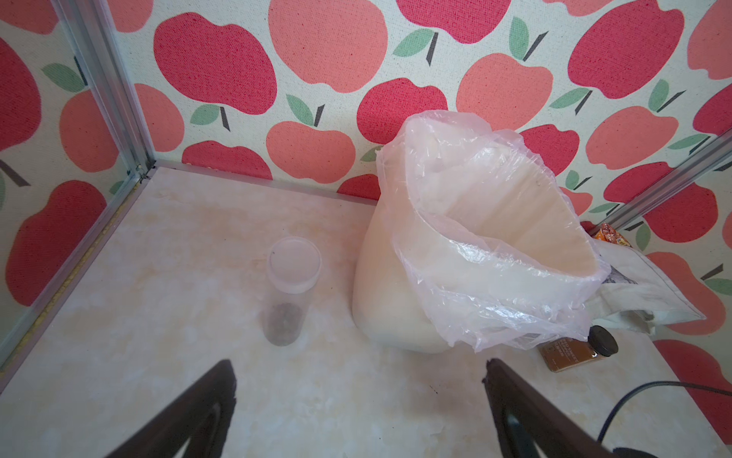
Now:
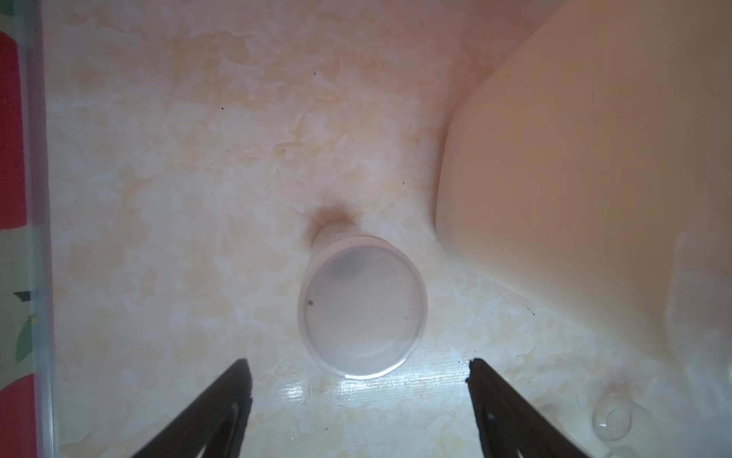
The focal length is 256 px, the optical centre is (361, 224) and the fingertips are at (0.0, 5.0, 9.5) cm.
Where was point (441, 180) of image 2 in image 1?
[354, 283]
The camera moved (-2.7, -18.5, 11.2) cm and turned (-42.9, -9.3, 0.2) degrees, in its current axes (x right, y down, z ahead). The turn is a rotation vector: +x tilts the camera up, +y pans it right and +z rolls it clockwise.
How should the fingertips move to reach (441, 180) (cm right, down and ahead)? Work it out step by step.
In image 1: (354, 283)
Lens distortion: small, but non-square pixels can throw off triangulation
Depth: about 27.1 cm
Right of the camera: about 8.5 cm
Down from the camera: about -4.3 cm
Offset = (right, down, depth) - fingertips = (8.5, -4.3, 27.1) - (0.0, 5.0, 9.5) = (8.5, -9.3, 17.6) cm
Between the fingers? no
